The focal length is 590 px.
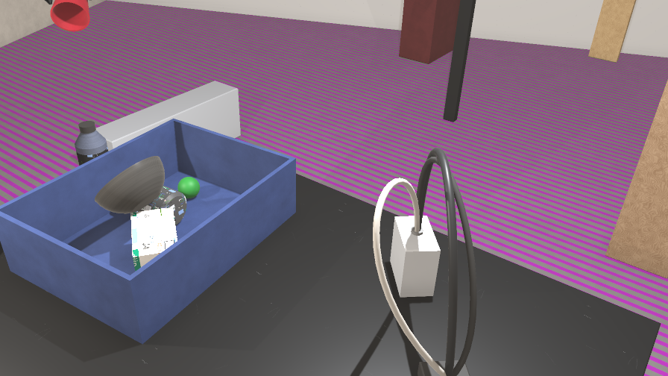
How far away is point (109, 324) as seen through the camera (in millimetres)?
868

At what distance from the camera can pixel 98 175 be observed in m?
1.059

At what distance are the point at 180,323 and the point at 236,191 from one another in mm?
367

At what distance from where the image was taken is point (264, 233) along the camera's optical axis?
105.6cm

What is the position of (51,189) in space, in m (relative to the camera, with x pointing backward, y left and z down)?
(-0.981, 0.473, 0.003)

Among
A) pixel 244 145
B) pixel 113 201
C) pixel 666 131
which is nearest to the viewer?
pixel 113 201

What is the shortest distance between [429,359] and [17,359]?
0.564 meters

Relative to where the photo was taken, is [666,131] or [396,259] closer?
[396,259]

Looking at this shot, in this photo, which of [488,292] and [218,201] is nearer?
[488,292]

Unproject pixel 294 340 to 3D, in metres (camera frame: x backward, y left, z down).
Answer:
(-0.859, 0.057, 0.224)

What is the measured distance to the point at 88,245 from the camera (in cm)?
102.6

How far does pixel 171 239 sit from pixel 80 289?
149 mm

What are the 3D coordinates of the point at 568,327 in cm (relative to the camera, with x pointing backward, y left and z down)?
(-90.0, -36.1, 21.4)

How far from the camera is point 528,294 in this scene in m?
0.961

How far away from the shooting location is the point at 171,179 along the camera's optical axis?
1.220 m

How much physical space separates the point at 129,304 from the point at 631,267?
70.68 inches

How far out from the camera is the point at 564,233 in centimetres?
218.4

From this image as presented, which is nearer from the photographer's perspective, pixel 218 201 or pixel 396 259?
pixel 396 259

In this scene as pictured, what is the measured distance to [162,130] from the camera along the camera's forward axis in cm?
117.1

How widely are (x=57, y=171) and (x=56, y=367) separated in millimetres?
1837

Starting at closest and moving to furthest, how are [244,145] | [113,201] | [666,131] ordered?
[113,201], [244,145], [666,131]

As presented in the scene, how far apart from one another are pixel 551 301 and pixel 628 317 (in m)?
0.118

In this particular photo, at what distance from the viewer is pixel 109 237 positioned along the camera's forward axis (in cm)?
104.6
